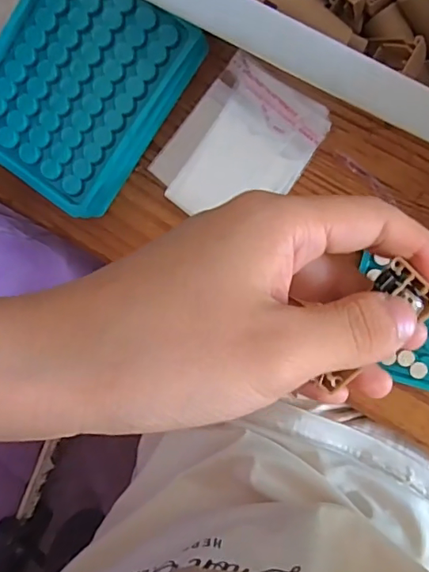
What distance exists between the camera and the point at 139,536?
0.30m

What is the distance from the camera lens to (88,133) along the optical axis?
1.046 ft

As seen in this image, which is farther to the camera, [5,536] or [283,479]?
[5,536]

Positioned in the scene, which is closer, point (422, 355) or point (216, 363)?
point (216, 363)

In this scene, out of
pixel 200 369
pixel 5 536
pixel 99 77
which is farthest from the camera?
pixel 5 536

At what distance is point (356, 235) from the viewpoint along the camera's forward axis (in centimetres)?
15.0

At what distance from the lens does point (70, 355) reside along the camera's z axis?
122 mm

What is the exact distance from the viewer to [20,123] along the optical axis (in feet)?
1.06

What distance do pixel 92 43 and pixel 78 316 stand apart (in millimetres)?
241

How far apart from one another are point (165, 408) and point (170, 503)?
0.775 feet

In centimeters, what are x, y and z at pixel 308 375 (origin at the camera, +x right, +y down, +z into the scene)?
(2.4, 2.3, 13.2)

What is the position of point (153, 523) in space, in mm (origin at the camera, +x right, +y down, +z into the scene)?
(-36, 143, 313)

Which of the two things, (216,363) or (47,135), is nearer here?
(216,363)

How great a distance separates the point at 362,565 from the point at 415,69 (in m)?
0.27

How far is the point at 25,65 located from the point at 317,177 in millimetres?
185

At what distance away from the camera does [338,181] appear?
334 mm

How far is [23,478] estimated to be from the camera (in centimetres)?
46.8

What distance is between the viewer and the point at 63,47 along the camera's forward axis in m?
0.31

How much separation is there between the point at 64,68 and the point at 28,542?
0.41 metres

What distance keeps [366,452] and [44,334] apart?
294 mm

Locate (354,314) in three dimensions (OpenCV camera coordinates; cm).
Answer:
(3.9, 0.8, 13.9)

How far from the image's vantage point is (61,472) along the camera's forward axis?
50.4 cm

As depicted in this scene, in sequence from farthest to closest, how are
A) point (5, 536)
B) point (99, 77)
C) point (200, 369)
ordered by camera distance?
point (5, 536), point (99, 77), point (200, 369)
